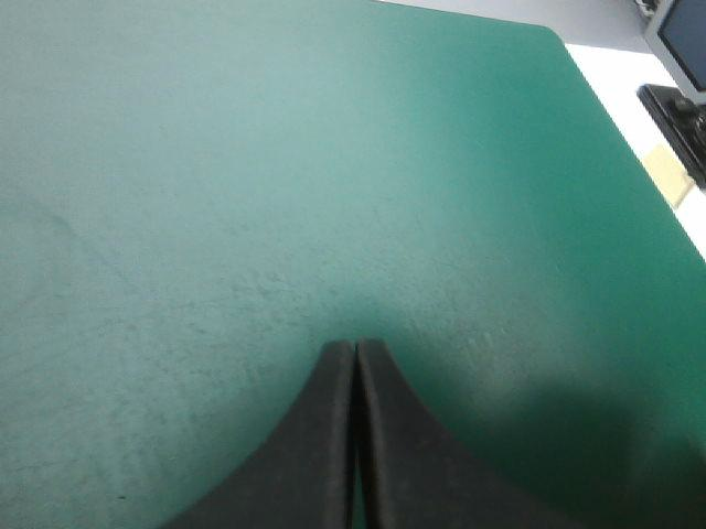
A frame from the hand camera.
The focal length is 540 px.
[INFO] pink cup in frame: no
